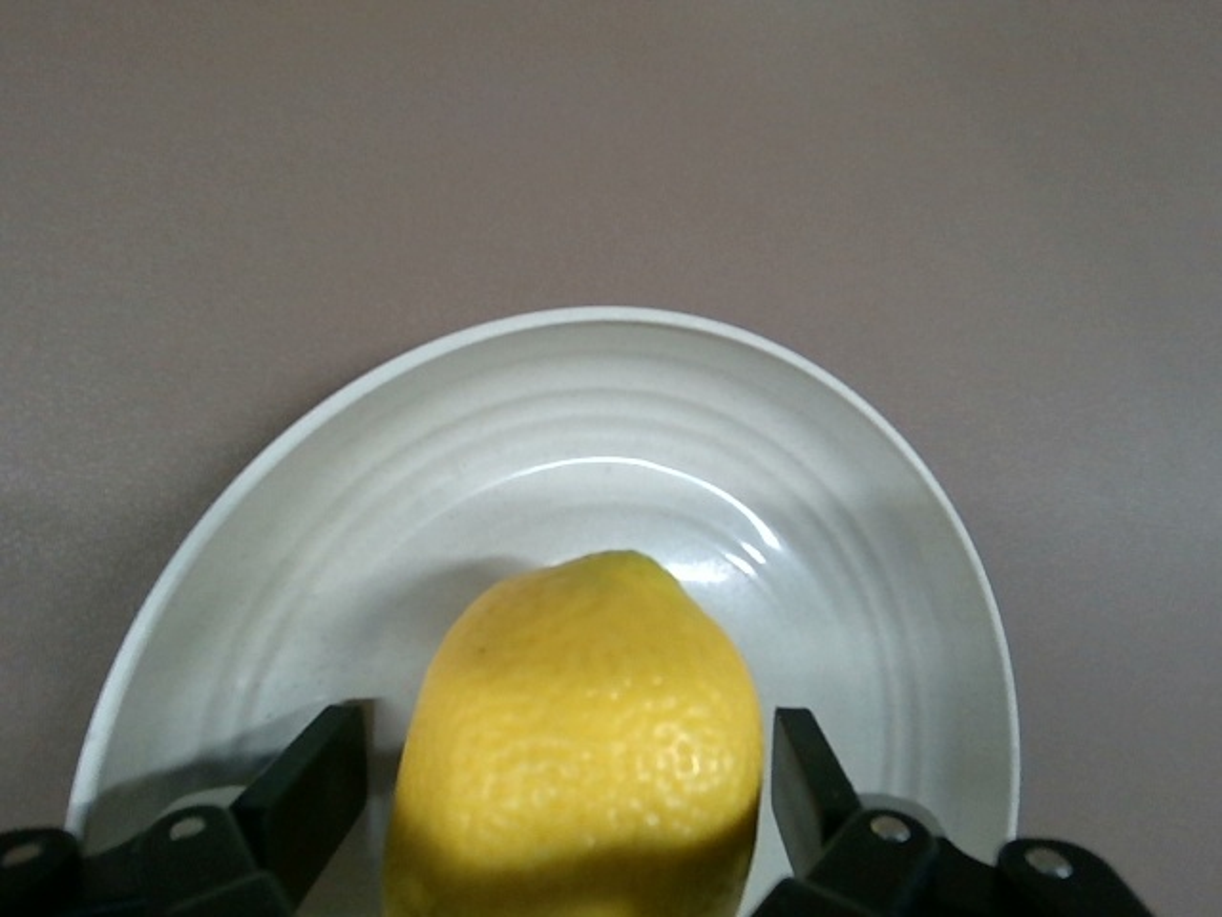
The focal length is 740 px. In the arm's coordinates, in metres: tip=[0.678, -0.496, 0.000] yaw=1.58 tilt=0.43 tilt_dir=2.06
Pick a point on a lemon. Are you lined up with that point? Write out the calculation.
Lemon: pixel (571, 747)
Spot straight below the gripper: (570, 746)
Offset right in the picture ≈ -0.020 m
Offset up in the picture ≈ 0.016 m
Picture right, in the arm's axes = (cos(yaw), sin(yaw)) = (cos(1.58), sin(1.58)) = (-0.009, 1.000)
Picture up, in the arm's axes = (-sin(yaw), cos(yaw)) = (-1.000, -0.009)
Move = offset right × picture right + offset up × picture up = -0.020 × (-0.009, 1.000) + 0.016 × (-1.000, -0.009) = (-0.016, -0.020) m
New position = tip + move = (0.678, -0.496) + (-0.016, -0.020) = (0.662, -0.516) m
Distance to move = √((-0.016)² + (-0.020)²) = 0.026 m
Lined up (within 0.02 m)? 0.026 ≥ 0.02, so no
